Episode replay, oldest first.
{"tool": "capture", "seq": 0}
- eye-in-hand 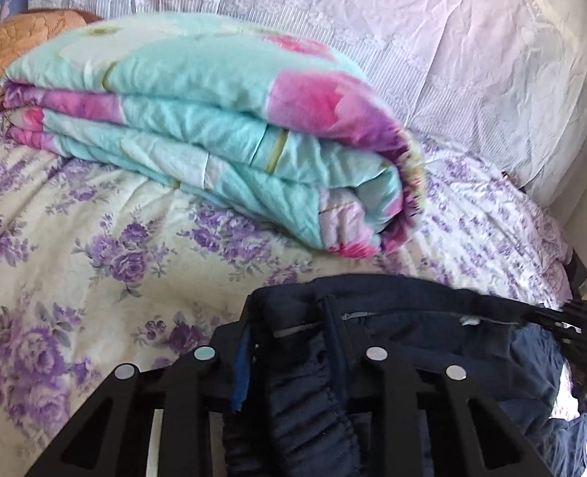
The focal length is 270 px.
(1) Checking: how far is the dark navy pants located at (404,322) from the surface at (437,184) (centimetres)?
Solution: The straight-line distance between the dark navy pants located at (404,322) and the surface at (437,184) is 41.4 cm.
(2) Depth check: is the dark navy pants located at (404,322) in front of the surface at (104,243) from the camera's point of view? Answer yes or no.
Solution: No
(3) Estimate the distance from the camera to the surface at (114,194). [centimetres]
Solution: The camera is separated from the surface at (114,194) by 15.2 cm.
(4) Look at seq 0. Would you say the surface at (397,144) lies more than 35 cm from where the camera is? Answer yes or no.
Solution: No
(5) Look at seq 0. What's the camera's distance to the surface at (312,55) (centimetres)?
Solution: Judging by eye, the surface at (312,55) is 26.4 cm from the camera.
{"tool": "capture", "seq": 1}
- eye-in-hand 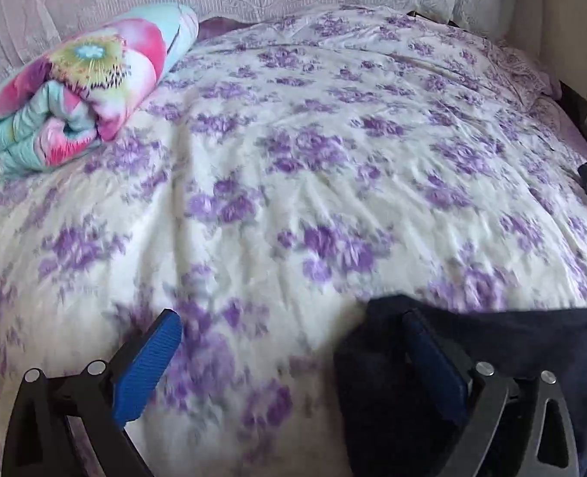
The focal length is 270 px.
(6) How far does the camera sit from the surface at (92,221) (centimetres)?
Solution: The camera is separated from the surface at (92,221) by 12.9 cm.
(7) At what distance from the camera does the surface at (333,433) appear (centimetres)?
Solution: Relative to the camera, the surface at (333,433) sits at a depth of 8.4 cm.
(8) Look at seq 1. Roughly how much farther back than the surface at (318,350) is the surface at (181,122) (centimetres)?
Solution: The additional distance from the camera to the surface at (181,122), beyond the surface at (318,350), is 11.5 cm.
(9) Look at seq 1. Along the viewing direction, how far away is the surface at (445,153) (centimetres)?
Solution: The depth at the surface at (445,153) is 21.8 cm.
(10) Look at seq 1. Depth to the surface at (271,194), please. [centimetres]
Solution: The z-distance from the camera to the surface at (271,194) is 16.9 cm.
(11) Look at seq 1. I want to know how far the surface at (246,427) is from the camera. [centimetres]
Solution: The surface at (246,427) appears at a camera distance of 8.5 cm.
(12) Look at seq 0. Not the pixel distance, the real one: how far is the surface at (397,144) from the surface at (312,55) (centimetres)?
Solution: The distance from the surface at (397,144) to the surface at (312,55) is 18.3 cm.
